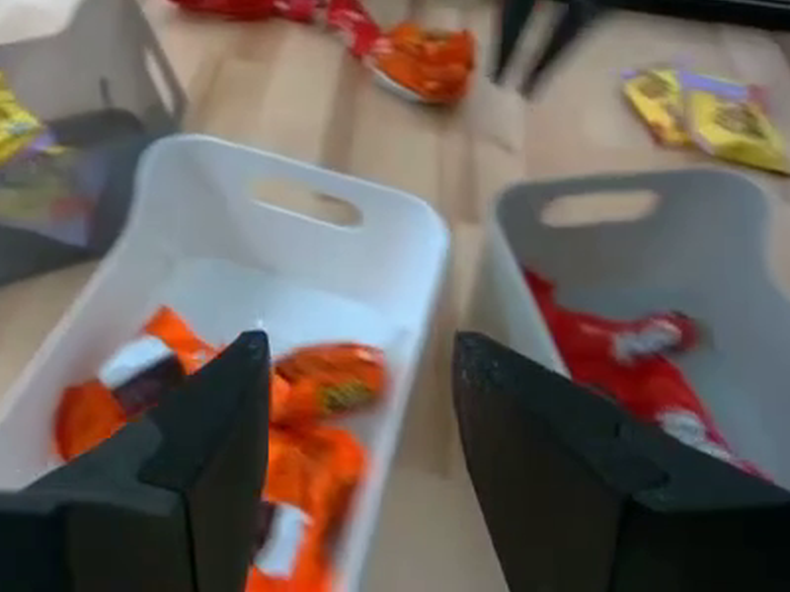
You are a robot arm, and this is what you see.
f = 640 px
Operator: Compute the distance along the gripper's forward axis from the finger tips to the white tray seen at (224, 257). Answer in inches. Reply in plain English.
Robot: The forward distance from the fingertips along the gripper's pointing direction to the white tray seen at (224, 257) is 8.7 in.
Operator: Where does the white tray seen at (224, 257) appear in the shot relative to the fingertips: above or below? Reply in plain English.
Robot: The white tray seen at (224, 257) appears above the fingertips in the shot.
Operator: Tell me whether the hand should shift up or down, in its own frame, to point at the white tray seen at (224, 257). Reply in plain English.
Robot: In the end effector's frame, pointing straight at the white tray seen at (224, 257) requires the gripper to move down.
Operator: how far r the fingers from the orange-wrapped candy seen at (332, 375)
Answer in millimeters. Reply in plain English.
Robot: The distance from the fingertips to the orange-wrapped candy seen at (332, 375) is 175 mm.
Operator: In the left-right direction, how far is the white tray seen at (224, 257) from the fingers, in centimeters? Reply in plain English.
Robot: Laterally, the white tray seen at (224, 257) lies away from the gripper tips by 5.4 cm left.
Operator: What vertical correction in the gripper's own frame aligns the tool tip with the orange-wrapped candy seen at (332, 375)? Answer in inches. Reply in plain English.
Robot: In the end effector's frame, the vertical correction needed to align with the orange-wrapped candy seen at (332, 375) is 3.7 in down.
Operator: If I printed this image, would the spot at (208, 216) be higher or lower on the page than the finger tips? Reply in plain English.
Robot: In the image, the spot at (208, 216) appears higher than the finger tips.
